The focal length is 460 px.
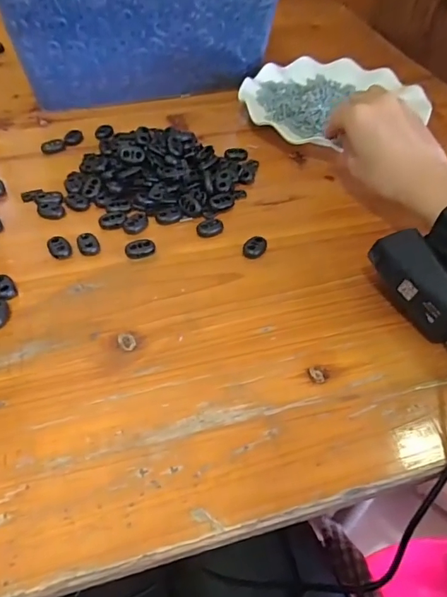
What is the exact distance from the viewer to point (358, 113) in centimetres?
34.3

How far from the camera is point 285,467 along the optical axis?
0.236m

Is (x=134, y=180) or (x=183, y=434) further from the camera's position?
(x=134, y=180)

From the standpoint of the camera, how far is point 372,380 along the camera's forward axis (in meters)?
0.271

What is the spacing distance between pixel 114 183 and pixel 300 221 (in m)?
0.157

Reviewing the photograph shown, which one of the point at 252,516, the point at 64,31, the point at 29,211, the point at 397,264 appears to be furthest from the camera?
the point at 64,31

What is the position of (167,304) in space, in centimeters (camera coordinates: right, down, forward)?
(-3.8, 0.4, 30.7)

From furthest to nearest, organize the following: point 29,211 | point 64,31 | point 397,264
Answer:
point 64,31 > point 29,211 > point 397,264

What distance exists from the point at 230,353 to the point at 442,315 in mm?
129

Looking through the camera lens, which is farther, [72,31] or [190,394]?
[72,31]

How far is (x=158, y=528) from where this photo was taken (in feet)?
0.704

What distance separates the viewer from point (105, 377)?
269 millimetres

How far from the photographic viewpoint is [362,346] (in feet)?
0.944

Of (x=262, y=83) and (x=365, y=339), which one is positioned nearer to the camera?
(x=365, y=339)

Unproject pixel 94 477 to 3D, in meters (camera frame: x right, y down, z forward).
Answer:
(-0.065, 0.090, 0.229)

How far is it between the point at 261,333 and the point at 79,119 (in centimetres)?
32.7

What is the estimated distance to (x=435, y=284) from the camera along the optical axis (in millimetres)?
276

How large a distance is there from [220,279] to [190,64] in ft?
0.950

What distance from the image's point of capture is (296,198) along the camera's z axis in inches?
15.41

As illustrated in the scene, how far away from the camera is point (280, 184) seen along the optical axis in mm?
405

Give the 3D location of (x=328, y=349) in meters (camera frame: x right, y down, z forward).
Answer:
(0.066, 0.032, 0.286)

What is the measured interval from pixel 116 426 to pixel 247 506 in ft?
0.265

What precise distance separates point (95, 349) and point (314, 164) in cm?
27.3
